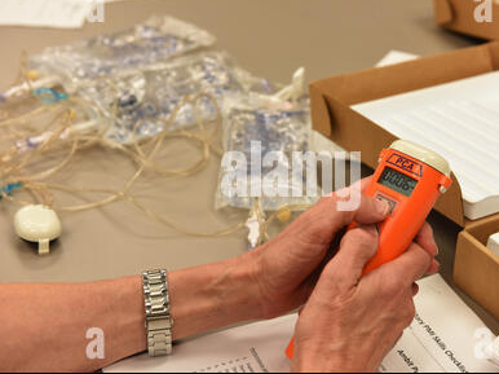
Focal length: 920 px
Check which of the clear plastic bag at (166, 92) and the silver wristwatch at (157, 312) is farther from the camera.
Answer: the clear plastic bag
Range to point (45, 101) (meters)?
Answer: 0.897 meters
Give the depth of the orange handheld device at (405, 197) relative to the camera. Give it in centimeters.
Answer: 60.7 centimeters
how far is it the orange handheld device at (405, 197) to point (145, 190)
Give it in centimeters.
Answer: 27.5 centimeters
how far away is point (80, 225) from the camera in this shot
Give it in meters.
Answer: 0.753 meters
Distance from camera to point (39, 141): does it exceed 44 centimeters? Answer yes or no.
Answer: yes
